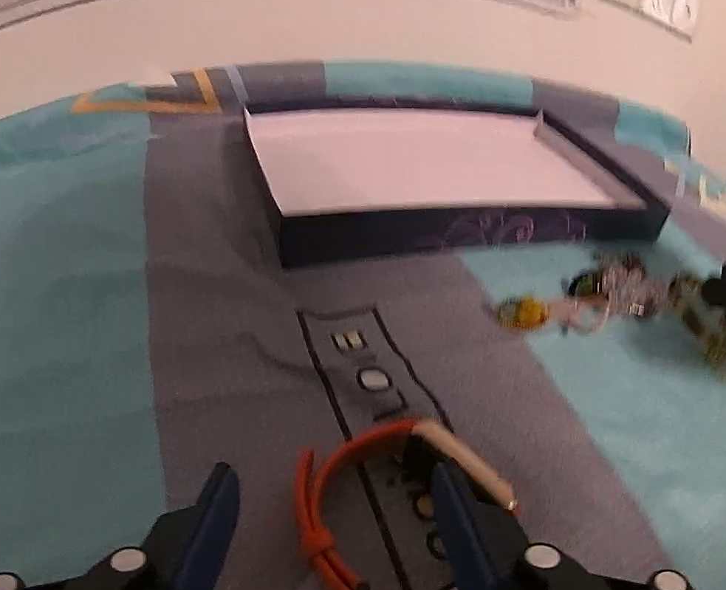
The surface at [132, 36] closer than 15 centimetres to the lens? No
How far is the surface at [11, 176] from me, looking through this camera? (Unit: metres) Approximately 0.313 metres
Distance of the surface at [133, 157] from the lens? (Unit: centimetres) Approximately 32.4 centimetres
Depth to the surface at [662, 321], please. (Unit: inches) Approximately 9.4 inches
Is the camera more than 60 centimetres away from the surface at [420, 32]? No
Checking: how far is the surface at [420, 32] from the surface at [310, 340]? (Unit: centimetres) Approximately 39.2 centimetres
